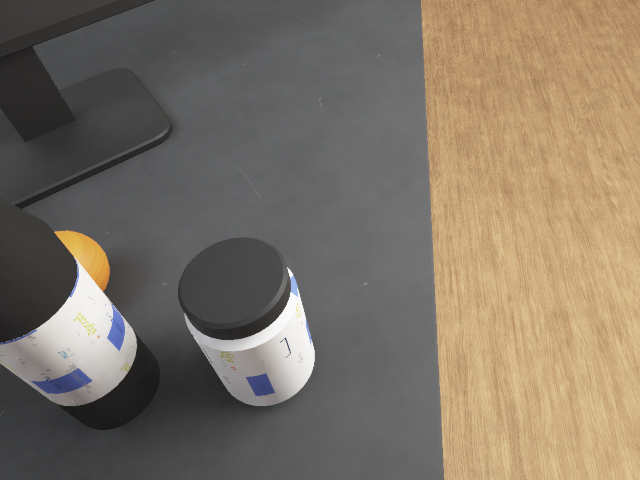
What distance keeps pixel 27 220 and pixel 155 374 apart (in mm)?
144

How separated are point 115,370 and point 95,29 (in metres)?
0.58

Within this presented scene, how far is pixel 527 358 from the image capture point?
1120 mm

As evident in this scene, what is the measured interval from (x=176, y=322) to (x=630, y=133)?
1644mm

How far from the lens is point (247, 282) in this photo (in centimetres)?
25.4

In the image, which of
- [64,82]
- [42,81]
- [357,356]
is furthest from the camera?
[64,82]

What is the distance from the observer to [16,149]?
51.0cm

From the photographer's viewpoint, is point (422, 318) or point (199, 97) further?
point (199, 97)

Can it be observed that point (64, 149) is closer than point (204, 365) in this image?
No

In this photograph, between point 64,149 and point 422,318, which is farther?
point 64,149

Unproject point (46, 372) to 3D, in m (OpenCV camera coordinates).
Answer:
(-0.140, 0.068, 0.254)

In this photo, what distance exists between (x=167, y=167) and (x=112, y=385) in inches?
9.70

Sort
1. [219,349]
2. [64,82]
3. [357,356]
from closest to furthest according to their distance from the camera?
[219,349] → [357,356] → [64,82]

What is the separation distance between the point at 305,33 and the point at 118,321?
456mm

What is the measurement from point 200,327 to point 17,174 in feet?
1.15

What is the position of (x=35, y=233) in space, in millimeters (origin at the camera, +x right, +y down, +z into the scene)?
(-130, -3, 226)

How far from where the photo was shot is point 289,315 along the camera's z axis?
0.26 m

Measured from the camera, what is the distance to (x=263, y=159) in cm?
46.9

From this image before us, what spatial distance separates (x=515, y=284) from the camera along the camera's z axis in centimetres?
124.7

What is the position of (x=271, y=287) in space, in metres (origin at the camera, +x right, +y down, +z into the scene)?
(-0.024, 0.024, 0.250)

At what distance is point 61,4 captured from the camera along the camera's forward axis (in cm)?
45.0

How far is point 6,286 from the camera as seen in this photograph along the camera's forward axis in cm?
21.3

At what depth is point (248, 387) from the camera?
287 millimetres
